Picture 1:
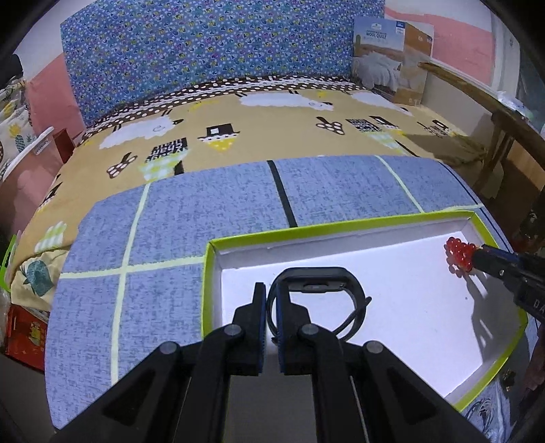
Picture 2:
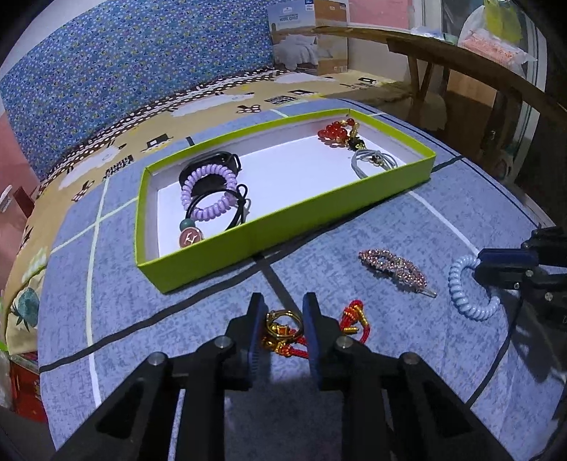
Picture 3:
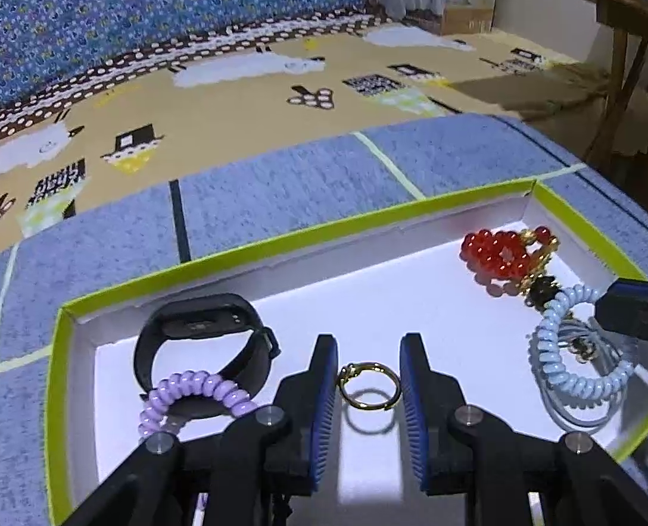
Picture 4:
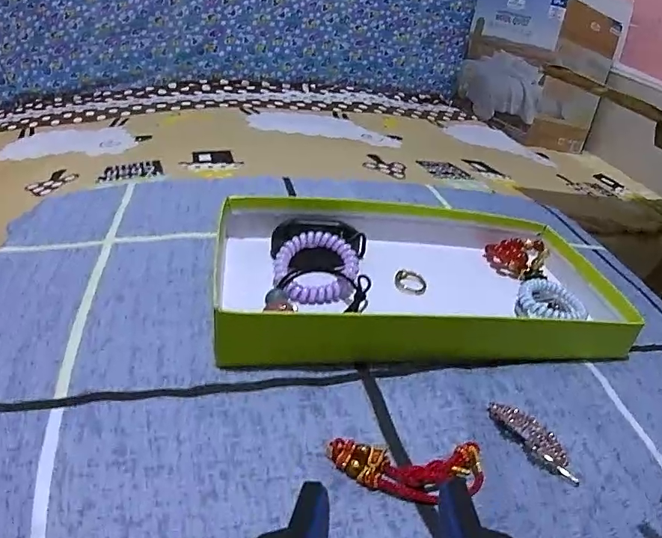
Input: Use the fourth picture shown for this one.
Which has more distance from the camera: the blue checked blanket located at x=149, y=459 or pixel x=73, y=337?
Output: Pixel x=73, y=337.
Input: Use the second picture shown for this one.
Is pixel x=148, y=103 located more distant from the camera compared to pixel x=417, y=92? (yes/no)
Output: Yes.
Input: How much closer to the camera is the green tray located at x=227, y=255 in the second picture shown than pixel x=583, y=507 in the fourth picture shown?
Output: 28 millimetres.
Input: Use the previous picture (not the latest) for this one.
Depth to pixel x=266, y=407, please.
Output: 83 millimetres.
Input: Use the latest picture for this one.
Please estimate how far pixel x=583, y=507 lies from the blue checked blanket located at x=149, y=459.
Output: 196 millimetres.
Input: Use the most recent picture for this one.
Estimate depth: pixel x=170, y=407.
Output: 195 millimetres.
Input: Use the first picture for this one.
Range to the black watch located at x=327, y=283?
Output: 132 millimetres.
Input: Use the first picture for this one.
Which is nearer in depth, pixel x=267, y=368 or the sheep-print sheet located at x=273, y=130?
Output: Pixel x=267, y=368.
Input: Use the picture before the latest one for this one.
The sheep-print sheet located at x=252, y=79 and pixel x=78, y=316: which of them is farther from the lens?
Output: The sheep-print sheet located at x=252, y=79.
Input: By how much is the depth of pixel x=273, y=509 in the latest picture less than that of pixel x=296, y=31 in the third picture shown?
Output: 808 millimetres.
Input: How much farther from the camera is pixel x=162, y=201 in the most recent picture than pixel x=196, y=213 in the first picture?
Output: 204 millimetres.
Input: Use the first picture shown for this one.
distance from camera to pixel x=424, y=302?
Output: 127 millimetres.
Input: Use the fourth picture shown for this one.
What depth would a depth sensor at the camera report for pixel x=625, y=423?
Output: 220 millimetres.
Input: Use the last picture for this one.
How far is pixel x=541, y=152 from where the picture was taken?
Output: 1242 millimetres.
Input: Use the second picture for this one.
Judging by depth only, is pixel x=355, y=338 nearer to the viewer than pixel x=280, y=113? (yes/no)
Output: Yes.
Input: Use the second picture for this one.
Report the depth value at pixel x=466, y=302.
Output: 106 millimetres.
